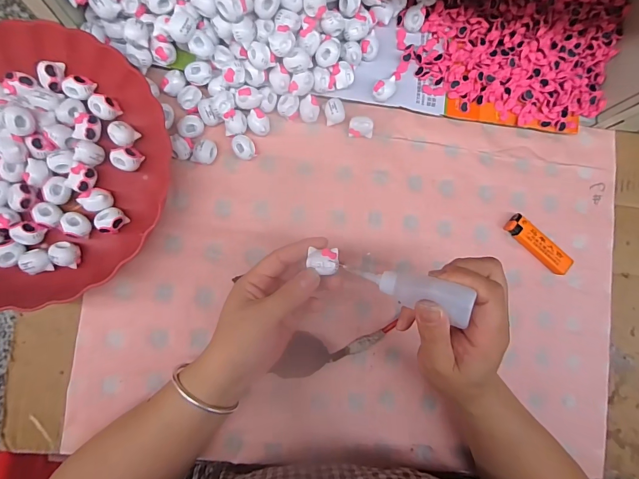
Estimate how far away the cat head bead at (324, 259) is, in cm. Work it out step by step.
Edges: (305, 261), (338, 261)
True span: about 2.6 cm
Span in pixels = 338 - 305 = 33 px
Focal length: about 360 px
Depth = focal length * true span / span in pixels = 360 * 2.6 / 33 = 28.4 cm
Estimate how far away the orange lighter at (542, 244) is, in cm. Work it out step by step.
Edges: (509, 219), (568, 271)
True span: about 8.7 cm
Span in pixels = sqrt((568 - 509)^2 + (271 - 219)^2) = 79 px
Depth = focal length * true span / span in pixels = 360 * 8.7 / 79 = 39.6 cm
